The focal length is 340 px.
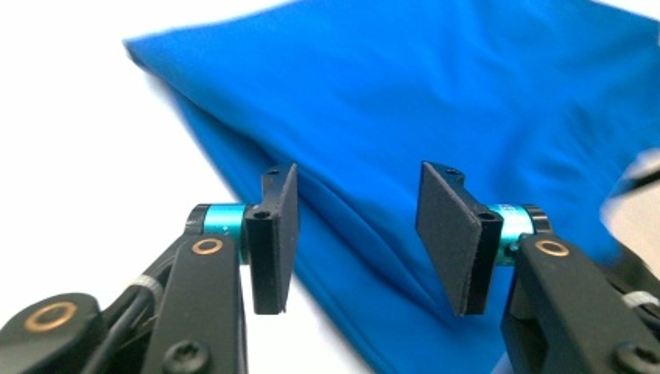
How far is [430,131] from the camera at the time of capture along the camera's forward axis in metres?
0.187

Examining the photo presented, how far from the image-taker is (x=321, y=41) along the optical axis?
0.200 meters

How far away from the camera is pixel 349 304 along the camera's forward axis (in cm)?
12.4

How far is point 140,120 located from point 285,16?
104 millimetres

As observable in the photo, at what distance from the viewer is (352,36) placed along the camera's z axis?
0.209 m

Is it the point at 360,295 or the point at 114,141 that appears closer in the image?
the point at 360,295

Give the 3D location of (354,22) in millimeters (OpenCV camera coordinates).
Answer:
(15, -105, 216)

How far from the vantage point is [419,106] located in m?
0.193

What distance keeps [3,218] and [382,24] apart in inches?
8.64

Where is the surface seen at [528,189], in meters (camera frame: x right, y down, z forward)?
(0.107, 0.001, 0.182)

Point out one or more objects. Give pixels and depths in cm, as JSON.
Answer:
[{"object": "blue cloth", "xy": [436, 117], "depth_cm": 19.3}]

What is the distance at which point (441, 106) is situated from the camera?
0.647ft

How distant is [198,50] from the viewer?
17.3 cm

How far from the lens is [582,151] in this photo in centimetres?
20.6

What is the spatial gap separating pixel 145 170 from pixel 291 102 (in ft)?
0.251

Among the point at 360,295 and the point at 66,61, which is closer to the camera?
the point at 360,295

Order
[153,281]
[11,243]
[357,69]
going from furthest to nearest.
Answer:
[357,69] → [11,243] → [153,281]

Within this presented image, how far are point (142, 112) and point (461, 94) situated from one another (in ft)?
0.589
